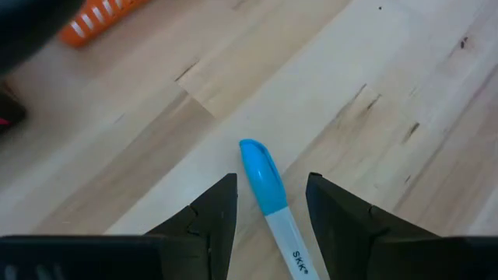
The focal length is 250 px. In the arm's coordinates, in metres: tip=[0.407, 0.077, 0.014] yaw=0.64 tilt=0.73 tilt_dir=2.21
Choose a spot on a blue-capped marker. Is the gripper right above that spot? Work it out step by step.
Blue-capped marker: at (261, 171)
Going straight down, the gripper lands at: (272, 191)
Error right in the picture ≈ -0.004 m
Error up in the picture ≈ 0.009 m
Picture right, in the arm's axes = (cos(yaw), sin(yaw)) = (cos(0.64), sin(0.64)) = (0.802, 0.597)
Picture up, in the arm's axes = (-sin(yaw), cos(yaw)) = (-0.597, 0.802)
Move = error right × picture right + error up × picture up = -0.004 × (0.802, 0.597) + 0.009 × (-0.597, 0.802) = (-0.009, 0.005) m
Target = tip + move = (0.407, 0.077) + (-0.009, 0.005) = (0.398, 0.082) m
Length of the move = √((-0.009)² + 0.005²) = 0.010 m
Lined up (within 0.02 m)? 0.010 < 0.02, so yes
